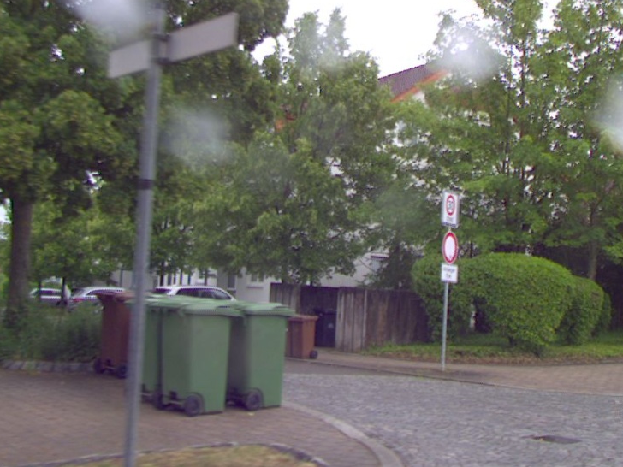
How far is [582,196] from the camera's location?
20.7m

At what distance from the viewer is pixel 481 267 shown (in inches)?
768

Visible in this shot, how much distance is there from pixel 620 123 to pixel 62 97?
57.2ft

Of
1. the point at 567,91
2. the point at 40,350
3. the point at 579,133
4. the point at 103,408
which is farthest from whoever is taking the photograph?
the point at 567,91

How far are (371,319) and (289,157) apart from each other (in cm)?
477

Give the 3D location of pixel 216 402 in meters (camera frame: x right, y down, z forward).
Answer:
(-0.93, 1.61, 8.33)

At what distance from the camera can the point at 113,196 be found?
32.9 ft

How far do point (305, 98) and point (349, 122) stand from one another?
3549 millimetres

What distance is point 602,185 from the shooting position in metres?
21.9

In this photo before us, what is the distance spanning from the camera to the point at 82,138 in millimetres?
9347

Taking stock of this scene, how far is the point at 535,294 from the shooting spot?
18782 millimetres

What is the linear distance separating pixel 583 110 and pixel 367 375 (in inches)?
392

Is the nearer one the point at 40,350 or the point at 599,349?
the point at 40,350

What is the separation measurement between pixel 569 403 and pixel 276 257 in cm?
1350

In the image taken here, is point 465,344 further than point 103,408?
Yes

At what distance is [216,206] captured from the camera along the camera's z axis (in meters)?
23.1

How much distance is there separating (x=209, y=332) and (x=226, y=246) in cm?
1479

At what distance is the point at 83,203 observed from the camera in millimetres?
10255

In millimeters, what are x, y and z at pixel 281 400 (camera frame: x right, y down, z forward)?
(-322, 1708, 8918)

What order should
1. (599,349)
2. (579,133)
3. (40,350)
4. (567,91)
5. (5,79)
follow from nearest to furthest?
(5,79) < (40,350) < (599,349) < (579,133) < (567,91)

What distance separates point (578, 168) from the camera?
64.4ft

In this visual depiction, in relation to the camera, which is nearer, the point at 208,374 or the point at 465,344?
the point at 208,374

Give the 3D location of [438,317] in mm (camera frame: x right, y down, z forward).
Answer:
(3049, 1959, 20350)
